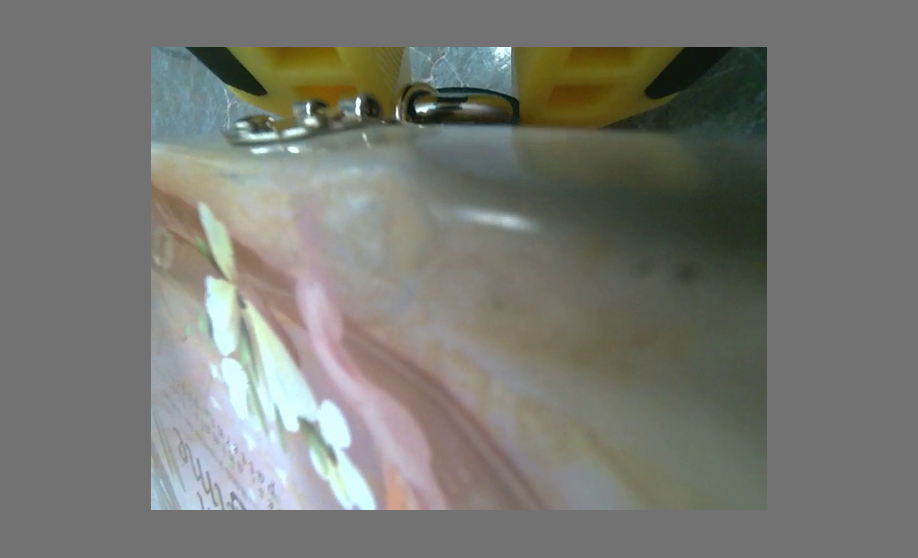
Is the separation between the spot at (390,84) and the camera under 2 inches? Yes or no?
No
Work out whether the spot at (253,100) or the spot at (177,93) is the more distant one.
The spot at (177,93)
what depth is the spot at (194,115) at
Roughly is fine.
Approx. 10 inches
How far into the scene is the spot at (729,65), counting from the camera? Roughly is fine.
Approx. 3 inches
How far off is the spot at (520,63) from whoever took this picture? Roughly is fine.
Approx. 3 inches
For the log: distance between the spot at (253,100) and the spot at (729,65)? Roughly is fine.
Approx. 4 inches
